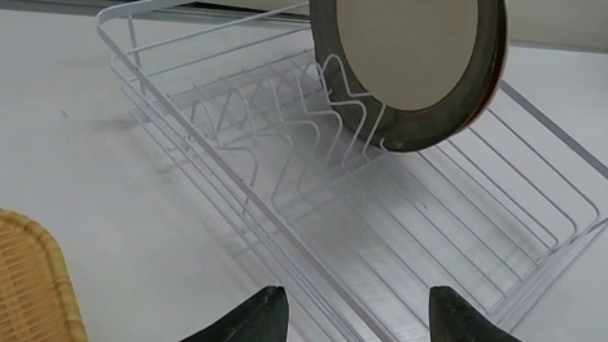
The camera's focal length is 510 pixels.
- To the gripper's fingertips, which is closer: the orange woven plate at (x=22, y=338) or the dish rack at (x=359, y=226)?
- the orange woven plate
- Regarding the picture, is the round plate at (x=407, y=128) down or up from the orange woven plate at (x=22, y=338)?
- up
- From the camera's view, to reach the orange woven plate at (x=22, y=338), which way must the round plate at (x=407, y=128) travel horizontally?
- left
